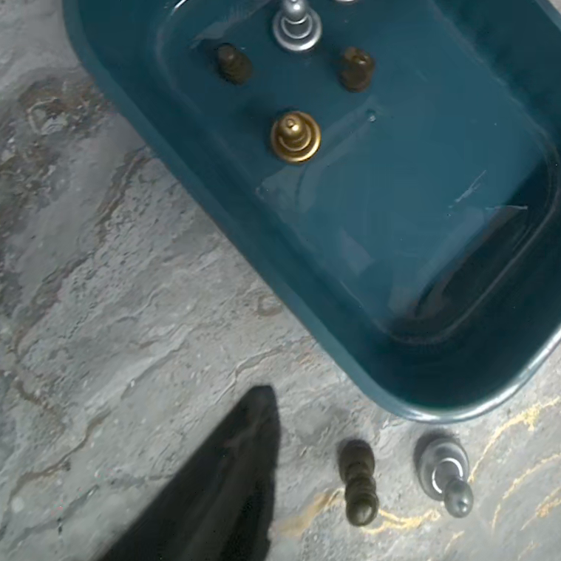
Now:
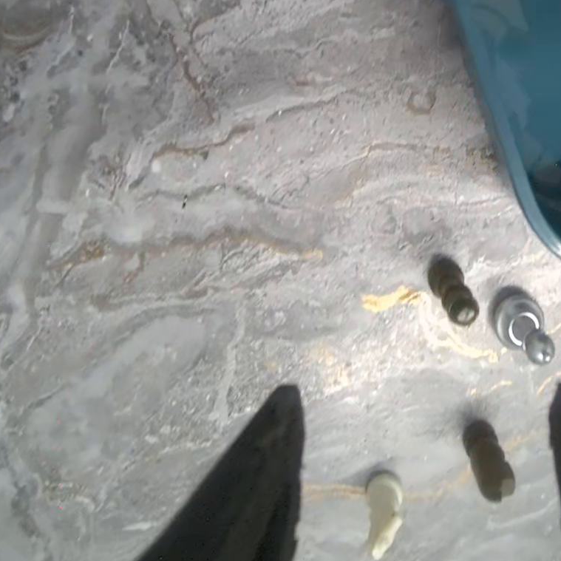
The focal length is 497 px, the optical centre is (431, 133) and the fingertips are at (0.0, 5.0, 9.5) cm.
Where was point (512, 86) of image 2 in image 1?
[350, 247]
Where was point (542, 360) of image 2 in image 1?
[463, 509]
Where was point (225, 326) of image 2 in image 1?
out of view
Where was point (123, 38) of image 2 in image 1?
out of view
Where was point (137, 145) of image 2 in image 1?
out of view
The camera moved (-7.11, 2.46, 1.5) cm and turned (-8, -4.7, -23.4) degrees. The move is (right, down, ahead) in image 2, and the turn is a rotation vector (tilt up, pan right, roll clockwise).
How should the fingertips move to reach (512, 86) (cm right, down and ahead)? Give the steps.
In image 1: (350, 247)
Lens distortion: small
Corrected for the turn = (350, 247) rotated by (8, 4.7, 23.4) degrees = (368, 145)
Disparity in x = 368 - 512 = -144 px
Pixels from centre = 368 - 431 = -63 px
Depth = (focal length × move right - pixels from centre × move ahead) / disparity = (497 × (-7.11) - (-63) × 1.5) / (-144) = (-3533.67 - (-94.5)) / (-144) = -3439.17 / (-144) = 23.9 cm
Right of the camera = (x - centre x) × depth / focal length = (512 - 431) × 23.9 / 497 = 3.9 cm
Down from the camera = (y - centre y) × depth / focal length = (86 - 133) × 23.9 / 497 = -2.3 cm
From the fingertips = (right, down, depth) - fingertips = (3.9, -2.3, 23.9) - (0.0, 5.0, 9.5) = (3.9, -7.3, 14.4) cm
Would the fingertips close on that exact spot? no
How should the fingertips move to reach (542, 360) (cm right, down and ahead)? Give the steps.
In image 1: (463, 509)
Lens distortion: small
Corrected for the turn = (463, 509) rotated by (8, 4.7, 23.4) degrees = (373, 402)
Disparity in x = 373 - 542 = -169 px
Pixels from centre = 373 - 431 = -58 px
Depth = (focal length × move right - pixels from centre × move ahead) / disparity = (497 × (-7.11) - (-58) × 1.5) / (-169) = (-3533.67 - (-87)) / (-169) = -3446.67 / (-169) = 20.4 cm
Right of the camera ≈ 4.6 cm
Down from the camera ≈ 8.7 cm
From the fingertips = (right, down, depth) - fingertips = (4.6, 8.7, 20.4) - (0.0, 5.0, 9.5) = (4.6, 3.7, 10.9) cm
Would the fingertips close on that exact spot? no
